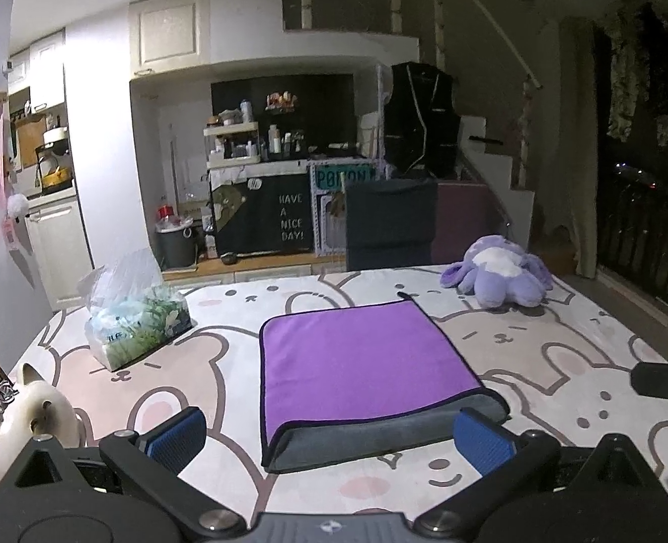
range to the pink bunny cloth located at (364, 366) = 0.51 metres
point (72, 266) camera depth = 2.06 metres
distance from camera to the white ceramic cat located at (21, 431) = 0.26 metres
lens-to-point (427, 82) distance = 1.97 metres
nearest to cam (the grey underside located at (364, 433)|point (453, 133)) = the grey underside located at (364, 433)
